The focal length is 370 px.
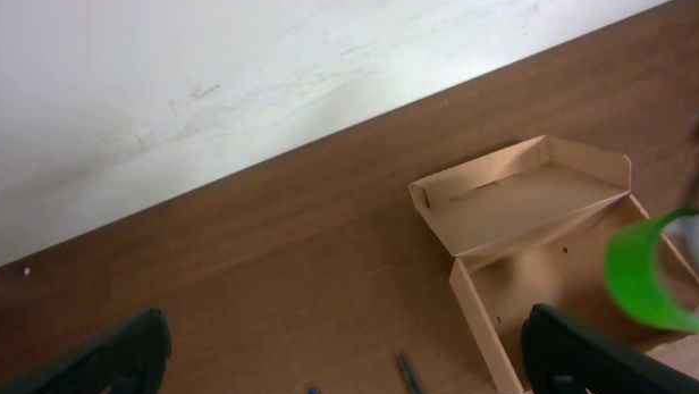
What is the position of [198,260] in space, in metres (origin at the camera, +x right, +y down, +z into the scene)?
(-0.224, 0.094, 0.545)

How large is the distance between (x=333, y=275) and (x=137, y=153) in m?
0.312

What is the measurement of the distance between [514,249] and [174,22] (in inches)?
17.35

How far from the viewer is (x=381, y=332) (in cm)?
45.6

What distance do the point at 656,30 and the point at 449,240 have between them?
513 mm

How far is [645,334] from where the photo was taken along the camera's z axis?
402mm

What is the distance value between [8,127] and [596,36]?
81.7cm

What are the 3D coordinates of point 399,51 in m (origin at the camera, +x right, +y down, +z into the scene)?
(0.068, -0.196, 0.496)

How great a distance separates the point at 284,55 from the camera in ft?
1.448

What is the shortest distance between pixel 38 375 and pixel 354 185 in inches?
19.49

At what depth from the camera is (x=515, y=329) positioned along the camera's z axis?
0.429 meters

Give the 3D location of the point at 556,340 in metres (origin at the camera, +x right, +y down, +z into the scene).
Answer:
(0.045, 0.031, 0.080)

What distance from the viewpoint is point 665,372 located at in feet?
0.197

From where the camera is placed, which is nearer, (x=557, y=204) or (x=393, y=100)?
(x=557, y=204)

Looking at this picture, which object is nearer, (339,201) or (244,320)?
(244,320)

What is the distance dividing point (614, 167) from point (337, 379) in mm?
393

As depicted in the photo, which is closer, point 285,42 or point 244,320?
point 285,42

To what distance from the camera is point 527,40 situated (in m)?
0.559

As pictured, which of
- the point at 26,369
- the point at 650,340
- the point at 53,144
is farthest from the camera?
the point at 26,369

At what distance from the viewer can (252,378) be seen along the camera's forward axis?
1.508ft

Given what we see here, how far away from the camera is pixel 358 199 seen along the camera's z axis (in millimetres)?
540

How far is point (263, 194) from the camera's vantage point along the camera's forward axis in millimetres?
572

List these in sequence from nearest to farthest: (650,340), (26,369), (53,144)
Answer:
(650,340) < (53,144) < (26,369)
